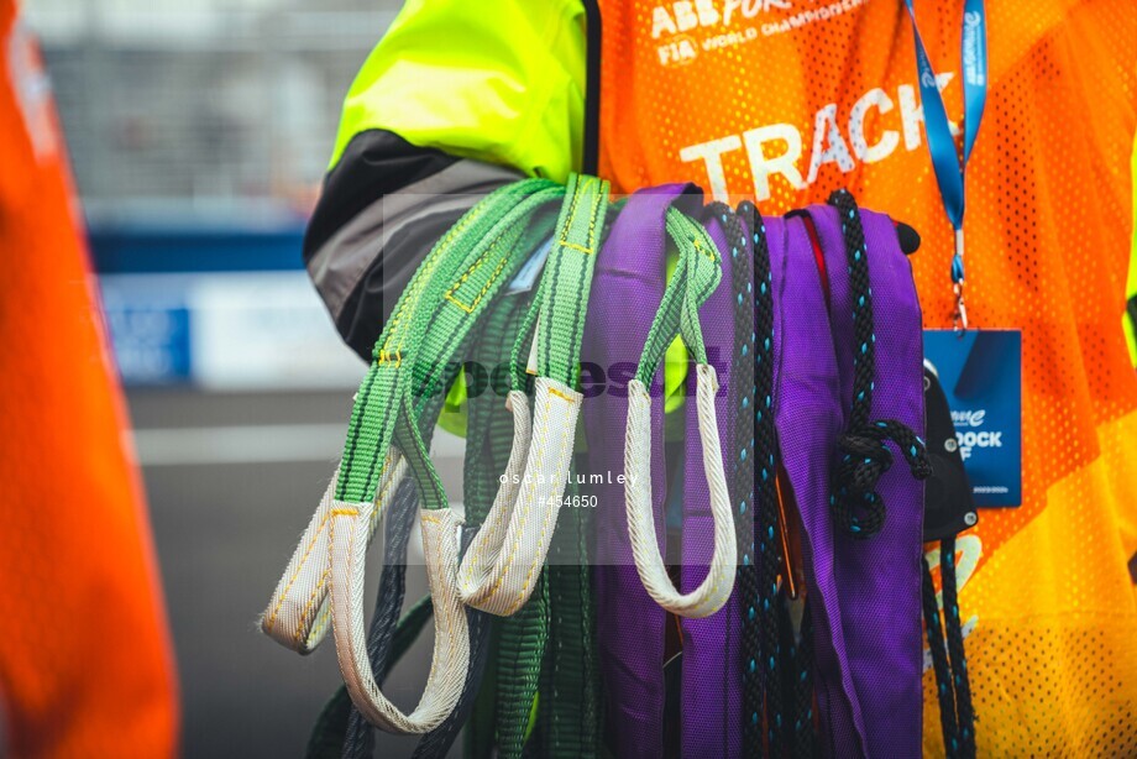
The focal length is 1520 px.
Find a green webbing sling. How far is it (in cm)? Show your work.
Location: (399, 433)
Opposite edges: (373, 722), (459, 225)
Size in pixels = √((459 − 373)² + (722 − 225)²) = 504 px
Physical size ≈ 32.8 cm
Depth = focal length × physical size ÷ size in pixels = 1520 × 32.8 ÷ 504 = 98.9 cm
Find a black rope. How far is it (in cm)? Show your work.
Location: (864, 432)
Opposite edges: (847, 192), (871, 535)
Size in pixels = √((871 − 847)² + (535 − 192)²) = 344 px
Physical size ≈ 22.9 cm
Depth = focal length × physical size ÷ size in pixels = 1520 × 22.9 ÷ 344 = 101.2 cm
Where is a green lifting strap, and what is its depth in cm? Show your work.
Location: (448, 322)
Opposite edges: (336, 497), (529, 181)
Size in pixels = √((529 − 336)² + (497 − 181)²) = 370 px
Physical size ≈ 25.2 cm
Depth = focal length × physical size ÷ size in pixels = 1520 × 25.2 ÷ 370 = 103.5 cm
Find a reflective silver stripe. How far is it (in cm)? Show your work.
Location: (399, 228)
Opposite edges: (313, 282), (501, 166)
Size in pixels = √((501 − 313)² + (282 − 166)²) = 221 px
Physical size ≈ 16.5 cm
Depth = focal length × physical size ÷ size in pixels = 1520 × 16.5 ÷ 221 = 113.5 cm
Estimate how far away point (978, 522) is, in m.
1.094
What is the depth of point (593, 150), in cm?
119.8
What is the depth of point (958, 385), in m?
1.107
